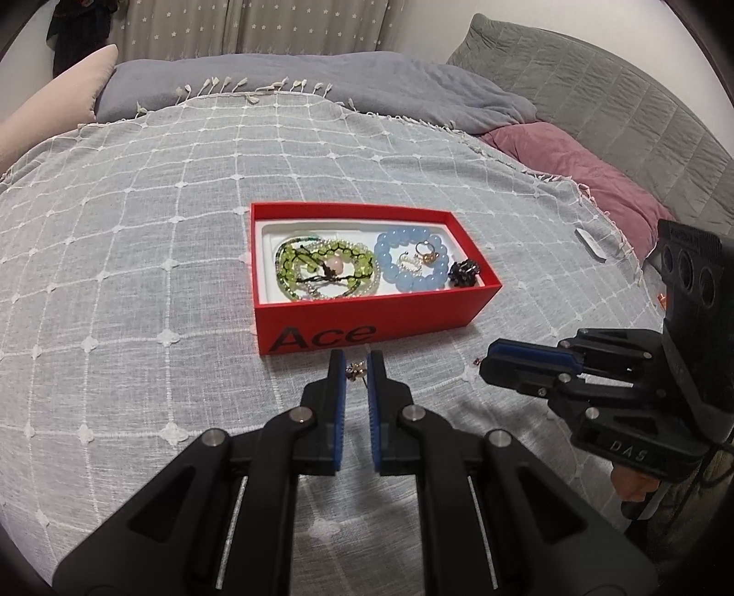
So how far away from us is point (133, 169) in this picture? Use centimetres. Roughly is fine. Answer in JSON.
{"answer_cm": 28}
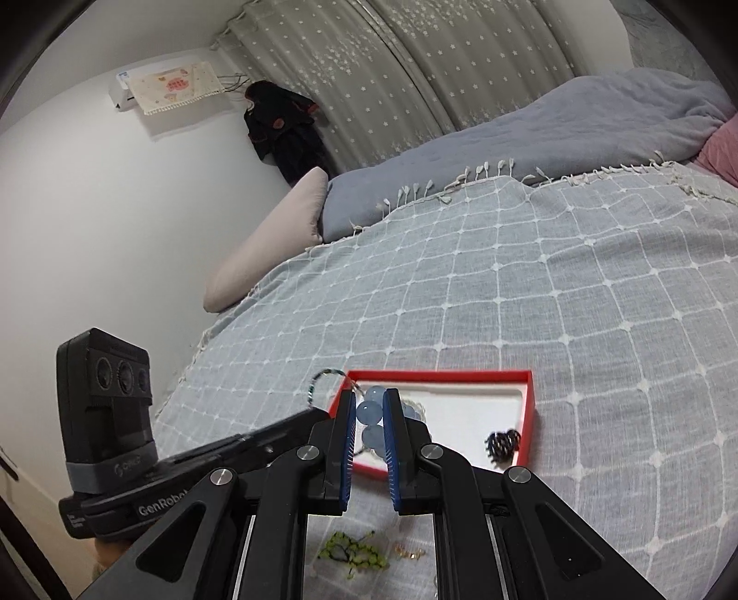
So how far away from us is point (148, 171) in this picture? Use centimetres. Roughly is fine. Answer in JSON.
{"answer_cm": 117}
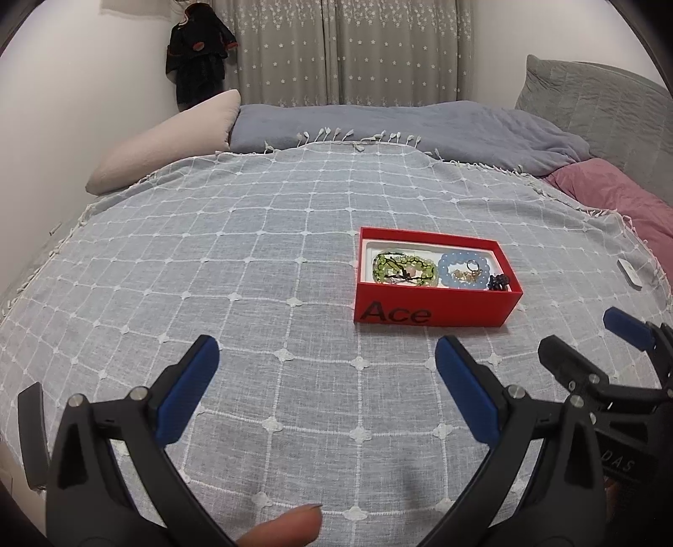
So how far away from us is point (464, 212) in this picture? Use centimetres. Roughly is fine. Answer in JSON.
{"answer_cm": 44}
